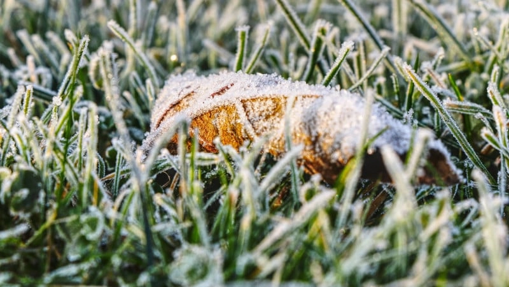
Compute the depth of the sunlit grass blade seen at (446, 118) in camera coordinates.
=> 18.8 centimetres.
